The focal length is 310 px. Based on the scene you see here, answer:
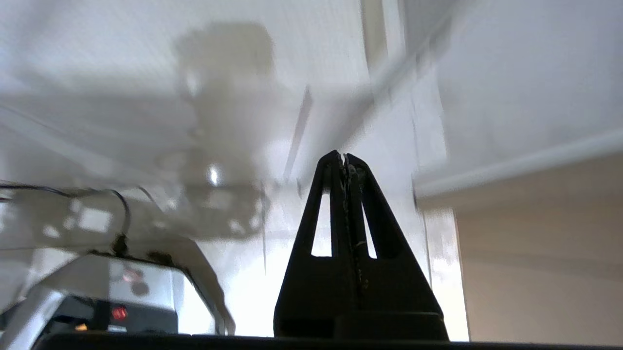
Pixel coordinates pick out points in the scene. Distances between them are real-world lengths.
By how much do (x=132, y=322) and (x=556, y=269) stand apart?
983mm

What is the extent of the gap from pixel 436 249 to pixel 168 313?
2.740 feet

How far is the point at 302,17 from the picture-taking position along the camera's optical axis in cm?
26.4

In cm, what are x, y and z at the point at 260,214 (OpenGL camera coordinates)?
(-17.7, -13.0, -106.5)

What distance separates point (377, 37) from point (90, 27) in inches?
9.02

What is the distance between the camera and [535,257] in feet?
2.517

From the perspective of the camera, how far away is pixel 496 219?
87.9cm

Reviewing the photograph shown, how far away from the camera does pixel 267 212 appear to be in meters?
1.063

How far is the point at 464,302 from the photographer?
1076 mm

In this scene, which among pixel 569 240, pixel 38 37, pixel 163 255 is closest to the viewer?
pixel 38 37

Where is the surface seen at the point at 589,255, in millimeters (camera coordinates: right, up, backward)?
(559, -162, -635)

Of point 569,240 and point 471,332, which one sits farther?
point 471,332

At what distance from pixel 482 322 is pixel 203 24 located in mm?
1127

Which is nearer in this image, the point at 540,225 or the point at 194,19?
the point at 194,19

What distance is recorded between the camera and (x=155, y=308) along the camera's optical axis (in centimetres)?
74.6

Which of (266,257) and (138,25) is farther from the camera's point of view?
(266,257)

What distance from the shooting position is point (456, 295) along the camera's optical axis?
42.43 inches

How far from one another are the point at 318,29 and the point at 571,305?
814 mm

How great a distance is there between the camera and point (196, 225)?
1.060m

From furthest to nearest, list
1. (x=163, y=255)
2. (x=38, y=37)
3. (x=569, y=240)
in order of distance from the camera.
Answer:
1. (x=163, y=255)
2. (x=569, y=240)
3. (x=38, y=37)

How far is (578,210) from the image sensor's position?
644 mm

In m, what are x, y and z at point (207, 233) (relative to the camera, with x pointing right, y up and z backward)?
(-0.357, -0.192, -1.060)

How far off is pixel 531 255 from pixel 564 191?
0.702ft
